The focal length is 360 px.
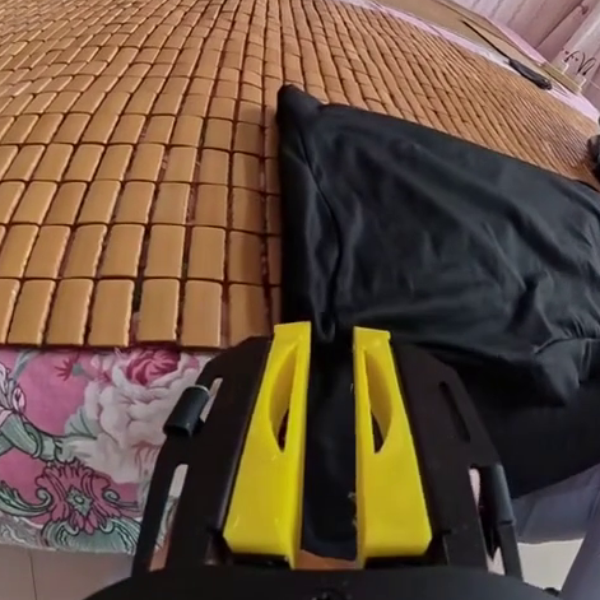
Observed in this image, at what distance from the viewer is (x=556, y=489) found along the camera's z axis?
0.427 metres

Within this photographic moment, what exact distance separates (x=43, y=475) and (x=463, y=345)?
0.828ft

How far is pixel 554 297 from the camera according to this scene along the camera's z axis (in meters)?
0.270

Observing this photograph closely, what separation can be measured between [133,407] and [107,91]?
0.984 ft

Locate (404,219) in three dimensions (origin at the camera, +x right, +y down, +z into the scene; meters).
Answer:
(0.077, -0.061, 0.256)

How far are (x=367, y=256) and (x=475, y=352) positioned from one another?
9.4 cm

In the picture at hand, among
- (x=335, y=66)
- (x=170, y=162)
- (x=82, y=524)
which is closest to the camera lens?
(x=82, y=524)

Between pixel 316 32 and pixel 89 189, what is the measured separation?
485 millimetres

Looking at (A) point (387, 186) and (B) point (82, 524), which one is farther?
(A) point (387, 186)

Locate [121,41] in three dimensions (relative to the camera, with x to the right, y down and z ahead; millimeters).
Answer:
(-227, -319, 352)

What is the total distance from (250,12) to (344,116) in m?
0.366

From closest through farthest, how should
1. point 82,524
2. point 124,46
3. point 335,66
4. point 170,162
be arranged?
point 82,524
point 170,162
point 124,46
point 335,66

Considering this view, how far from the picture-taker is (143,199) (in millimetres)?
228

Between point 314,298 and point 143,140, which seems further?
point 143,140

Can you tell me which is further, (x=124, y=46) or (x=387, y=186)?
(x=124, y=46)

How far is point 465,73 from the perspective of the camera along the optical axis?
0.606m

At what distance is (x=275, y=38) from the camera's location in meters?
0.438

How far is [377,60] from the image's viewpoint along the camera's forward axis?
1.652ft

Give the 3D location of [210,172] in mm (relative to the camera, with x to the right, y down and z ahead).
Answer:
(-67, -94, 255)

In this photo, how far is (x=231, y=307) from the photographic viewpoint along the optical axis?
203 millimetres

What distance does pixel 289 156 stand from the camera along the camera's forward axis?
266mm

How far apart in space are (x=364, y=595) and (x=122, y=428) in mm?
156

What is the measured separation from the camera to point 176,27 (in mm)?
402
